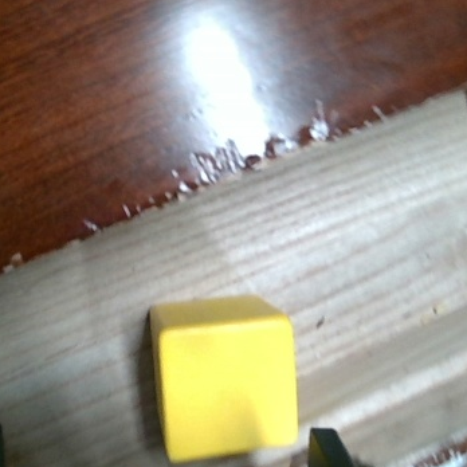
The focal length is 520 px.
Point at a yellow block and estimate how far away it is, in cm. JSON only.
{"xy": [223, 350], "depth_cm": 18.4}
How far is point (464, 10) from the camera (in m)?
0.147
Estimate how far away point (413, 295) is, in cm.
25.0
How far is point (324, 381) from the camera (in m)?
0.235
